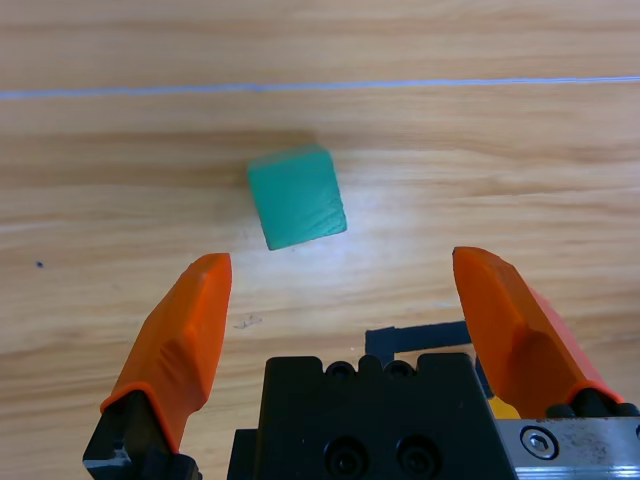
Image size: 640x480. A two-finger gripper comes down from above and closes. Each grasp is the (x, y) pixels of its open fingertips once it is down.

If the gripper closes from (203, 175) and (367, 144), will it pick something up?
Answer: Yes

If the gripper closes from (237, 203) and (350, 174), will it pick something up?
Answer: Yes

